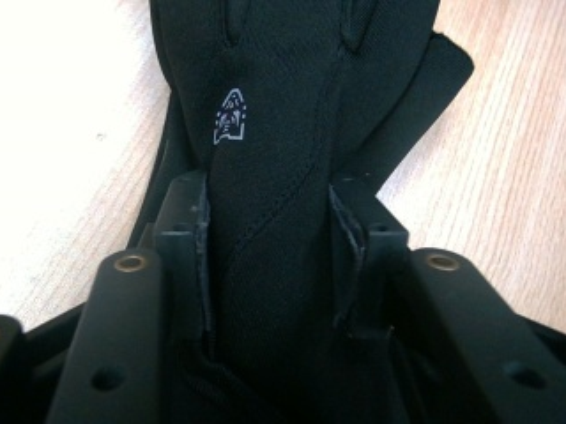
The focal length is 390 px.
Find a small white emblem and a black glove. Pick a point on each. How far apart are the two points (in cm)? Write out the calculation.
Small white emblem: at (232, 115), depth: about 9.1 cm
Black glove: at (287, 177), depth: about 8.7 cm
Difference across the image: about 2.0 cm
Depth difference = 9.1 - 8.7 = 0.4 cm
Distance = sqrt(difference across the image^2 + depth difference^2) = sqrt(2.0^2 + 0.4^2) = 2.0 cm
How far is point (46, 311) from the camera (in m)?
0.106
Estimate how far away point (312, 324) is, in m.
0.089
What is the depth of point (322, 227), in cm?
9.0
